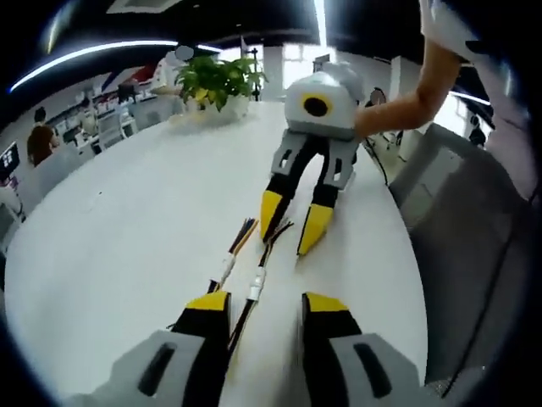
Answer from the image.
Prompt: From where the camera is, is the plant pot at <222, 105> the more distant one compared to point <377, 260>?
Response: yes

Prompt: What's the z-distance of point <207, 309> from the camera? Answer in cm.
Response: Maybe 8.5 cm.

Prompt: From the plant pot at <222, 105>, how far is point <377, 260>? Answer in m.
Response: Approximately 0.680 m.

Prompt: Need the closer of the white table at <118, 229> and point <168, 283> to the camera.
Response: Point <168, 283>, it seems.

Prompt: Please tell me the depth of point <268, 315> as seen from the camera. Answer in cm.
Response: It's about 12.9 cm away.

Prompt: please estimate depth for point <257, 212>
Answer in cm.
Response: 23.3 cm from the camera.

